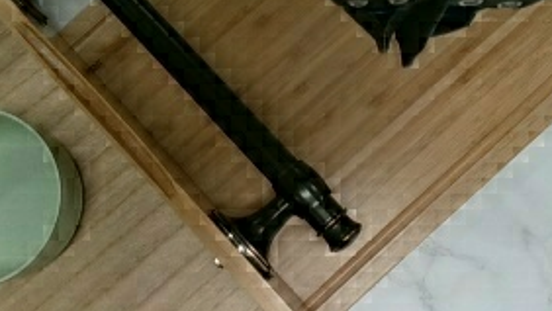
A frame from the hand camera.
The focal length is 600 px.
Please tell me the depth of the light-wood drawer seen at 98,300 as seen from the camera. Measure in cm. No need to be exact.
I'd say 42 cm.
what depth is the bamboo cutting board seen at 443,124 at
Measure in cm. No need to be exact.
Its depth is about 44 cm.
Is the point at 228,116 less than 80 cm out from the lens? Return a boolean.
True
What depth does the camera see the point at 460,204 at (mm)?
It's roughly 427 mm from the lens.
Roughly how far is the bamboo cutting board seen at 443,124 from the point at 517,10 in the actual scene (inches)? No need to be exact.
It comes to 4 in.
